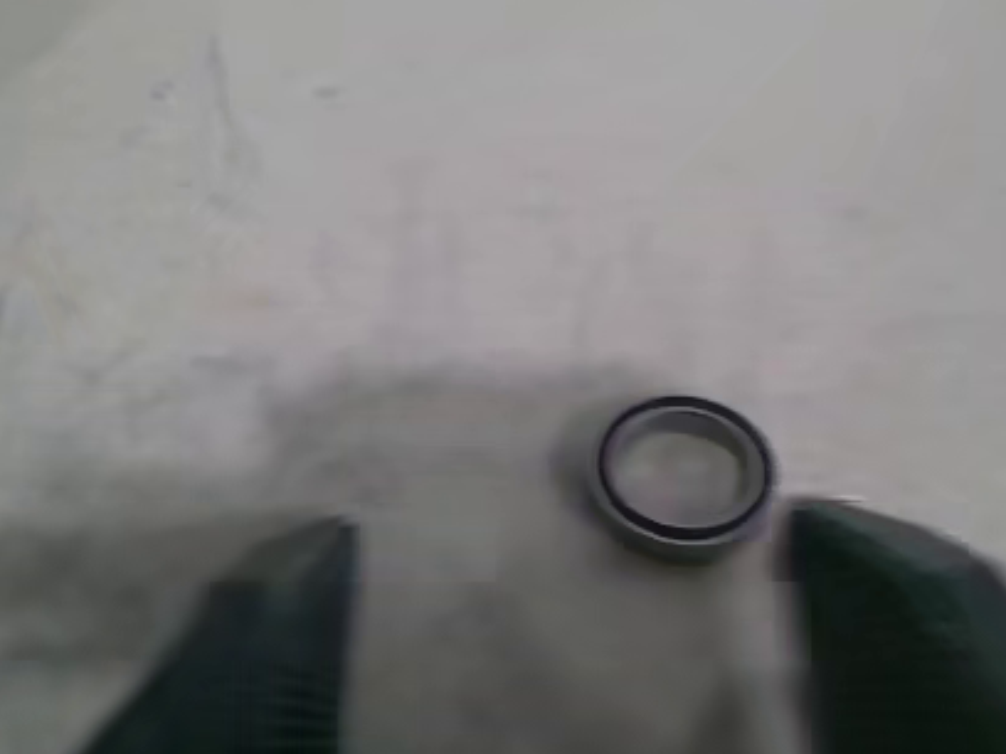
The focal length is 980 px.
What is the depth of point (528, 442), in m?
0.120
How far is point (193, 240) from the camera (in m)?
0.144
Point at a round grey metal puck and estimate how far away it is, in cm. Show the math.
Position in the image: (679, 464)
Endpoints: (596, 449), (764, 506)
Apparent span = √((764 − 596)² + (506 − 449)²) = 177 px
Physical span ≈ 2.0 cm
Depth = focal length × physical span / apparent span = 980 × 2.0 / 177 = 11.1 cm
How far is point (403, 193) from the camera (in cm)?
14.9
